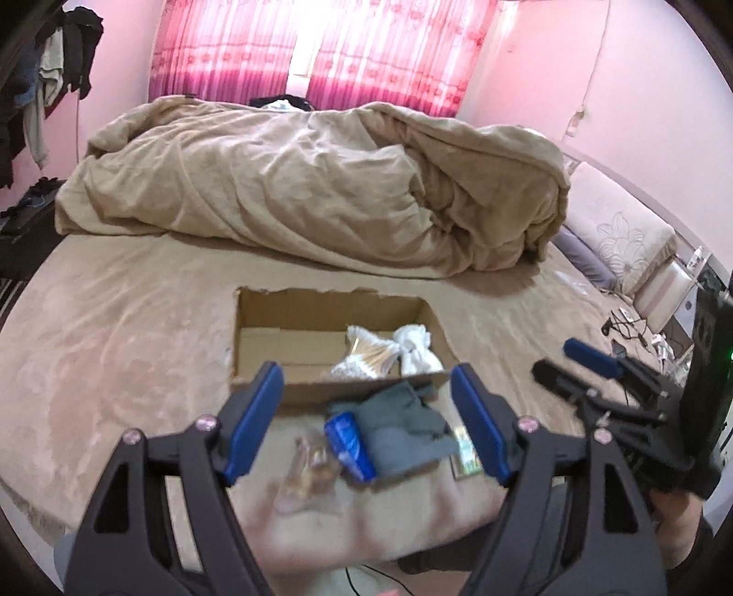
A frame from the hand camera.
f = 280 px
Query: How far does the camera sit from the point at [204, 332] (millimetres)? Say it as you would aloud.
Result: three hundred twenty-seven millimetres
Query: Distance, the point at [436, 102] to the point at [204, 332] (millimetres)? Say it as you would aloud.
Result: three thousand fourteen millimetres
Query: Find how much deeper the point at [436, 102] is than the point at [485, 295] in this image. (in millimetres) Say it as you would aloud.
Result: one thousand seven hundred thirty-nine millimetres
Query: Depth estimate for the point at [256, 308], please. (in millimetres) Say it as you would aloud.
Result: three hundred twenty-eight millimetres
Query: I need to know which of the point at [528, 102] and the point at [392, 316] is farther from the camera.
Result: the point at [528, 102]
